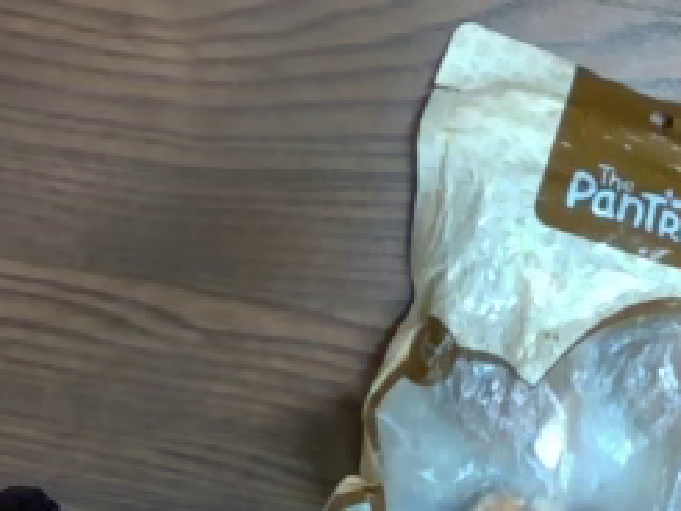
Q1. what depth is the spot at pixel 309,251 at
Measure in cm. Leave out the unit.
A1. 31.8

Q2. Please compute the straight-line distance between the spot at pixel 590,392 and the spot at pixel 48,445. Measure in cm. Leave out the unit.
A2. 18.4

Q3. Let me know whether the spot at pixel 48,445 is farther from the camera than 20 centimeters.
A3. Yes.

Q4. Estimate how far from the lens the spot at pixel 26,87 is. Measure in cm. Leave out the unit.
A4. 32.4

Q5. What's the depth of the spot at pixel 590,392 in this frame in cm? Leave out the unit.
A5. 27.5

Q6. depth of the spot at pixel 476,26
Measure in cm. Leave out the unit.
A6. 30.8

